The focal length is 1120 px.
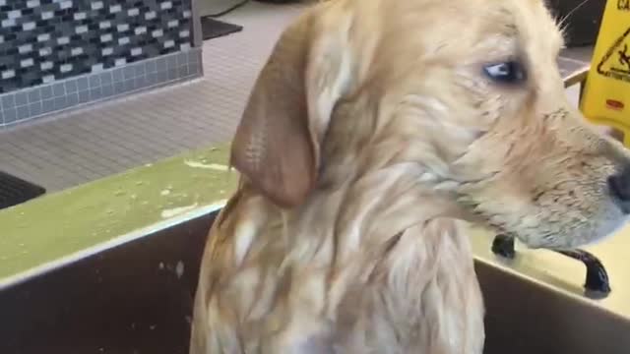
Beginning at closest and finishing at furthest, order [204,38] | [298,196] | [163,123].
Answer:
[298,196], [163,123], [204,38]

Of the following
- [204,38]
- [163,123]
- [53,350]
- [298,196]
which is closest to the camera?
[298,196]

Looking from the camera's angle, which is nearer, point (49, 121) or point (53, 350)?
point (53, 350)

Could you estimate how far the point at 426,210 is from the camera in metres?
0.75

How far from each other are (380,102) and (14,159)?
929 mm

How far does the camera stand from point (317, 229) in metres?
0.76

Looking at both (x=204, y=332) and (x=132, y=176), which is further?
(x=132, y=176)

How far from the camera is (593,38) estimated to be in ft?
6.58

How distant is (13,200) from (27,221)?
0.36 meters

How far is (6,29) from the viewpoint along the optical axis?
5.36ft

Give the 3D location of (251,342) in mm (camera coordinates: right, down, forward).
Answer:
(-44, 116, 783)

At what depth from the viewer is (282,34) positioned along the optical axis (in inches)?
28.8

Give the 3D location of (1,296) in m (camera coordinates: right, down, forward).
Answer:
(-0.25, 0.09, 0.89)

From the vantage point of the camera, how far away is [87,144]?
1.60 m

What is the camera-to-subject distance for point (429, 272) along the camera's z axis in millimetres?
796

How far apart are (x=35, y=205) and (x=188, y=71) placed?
0.85 m

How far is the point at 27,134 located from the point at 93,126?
0.10m

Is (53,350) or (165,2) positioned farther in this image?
(165,2)

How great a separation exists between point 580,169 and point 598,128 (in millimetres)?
82

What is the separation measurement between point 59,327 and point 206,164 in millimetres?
243

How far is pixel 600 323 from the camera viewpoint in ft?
2.85

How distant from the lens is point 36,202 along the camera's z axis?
1055mm

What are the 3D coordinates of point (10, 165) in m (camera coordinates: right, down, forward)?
(-0.41, -0.02, 1.50)
